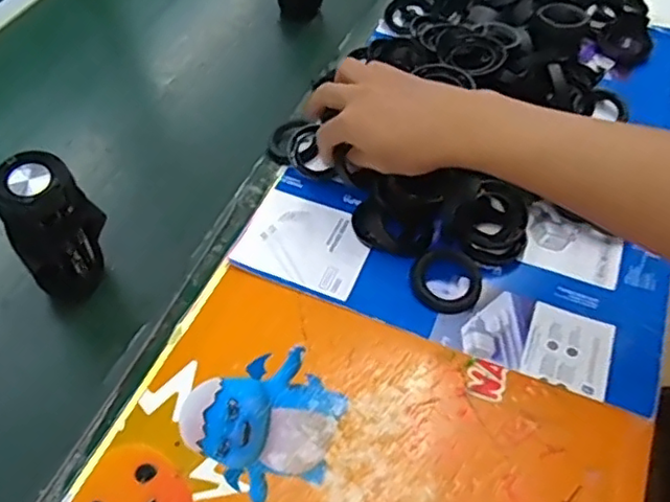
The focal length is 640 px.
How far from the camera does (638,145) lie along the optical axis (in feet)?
1.415

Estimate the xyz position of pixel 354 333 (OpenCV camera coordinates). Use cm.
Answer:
(1.6, 7.1, 55.8)

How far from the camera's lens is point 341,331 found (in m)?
0.558

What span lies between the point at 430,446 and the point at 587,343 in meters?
0.167

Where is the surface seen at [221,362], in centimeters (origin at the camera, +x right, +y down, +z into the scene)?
(-9.8, 9.5, 54.1)

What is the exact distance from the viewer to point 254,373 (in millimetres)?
533

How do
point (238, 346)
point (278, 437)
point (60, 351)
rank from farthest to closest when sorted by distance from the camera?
point (60, 351)
point (238, 346)
point (278, 437)

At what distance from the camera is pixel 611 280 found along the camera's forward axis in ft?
1.989

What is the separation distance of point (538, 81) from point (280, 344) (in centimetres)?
38.1

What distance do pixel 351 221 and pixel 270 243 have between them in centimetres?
8.3

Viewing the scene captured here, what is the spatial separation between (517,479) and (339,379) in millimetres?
149

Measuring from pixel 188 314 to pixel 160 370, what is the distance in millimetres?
63

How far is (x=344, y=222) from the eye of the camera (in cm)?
63.5

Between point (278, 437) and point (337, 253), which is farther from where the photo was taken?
point (337, 253)

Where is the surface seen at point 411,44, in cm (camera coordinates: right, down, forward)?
(7.8, -21.4, 66.9)

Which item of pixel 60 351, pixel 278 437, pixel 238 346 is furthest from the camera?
pixel 60 351

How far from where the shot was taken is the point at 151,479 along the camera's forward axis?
0.474 metres

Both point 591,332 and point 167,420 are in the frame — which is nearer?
point 167,420

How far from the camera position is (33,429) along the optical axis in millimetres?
583

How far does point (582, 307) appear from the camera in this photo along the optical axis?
587 mm

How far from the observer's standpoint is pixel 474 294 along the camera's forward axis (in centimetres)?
58.0

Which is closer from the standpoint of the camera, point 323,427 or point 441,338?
point 323,427

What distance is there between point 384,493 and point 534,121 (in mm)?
287
